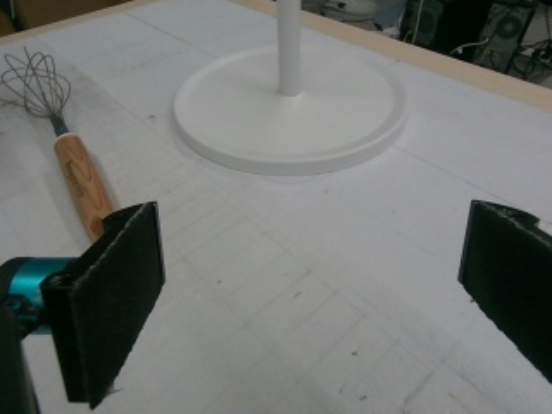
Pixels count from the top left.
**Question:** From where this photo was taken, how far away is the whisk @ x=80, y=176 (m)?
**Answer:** Looks like 0.247 m.

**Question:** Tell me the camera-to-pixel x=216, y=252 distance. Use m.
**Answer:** It's 0.223 m away.

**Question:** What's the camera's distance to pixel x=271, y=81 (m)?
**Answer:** I'd say 0.352 m.

